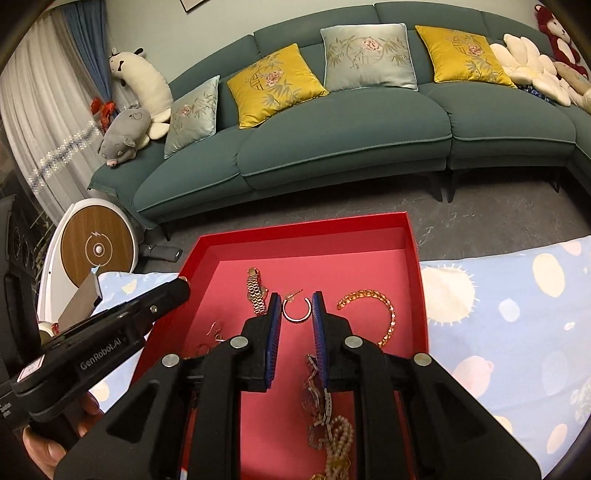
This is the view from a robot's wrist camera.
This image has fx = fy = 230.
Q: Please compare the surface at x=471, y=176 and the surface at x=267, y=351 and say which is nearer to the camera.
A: surface at x=267, y=351
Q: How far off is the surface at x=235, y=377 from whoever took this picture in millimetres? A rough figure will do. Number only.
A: 61
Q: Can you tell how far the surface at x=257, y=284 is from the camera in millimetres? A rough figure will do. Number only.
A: 237
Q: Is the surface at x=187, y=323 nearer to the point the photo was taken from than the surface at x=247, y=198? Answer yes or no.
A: yes
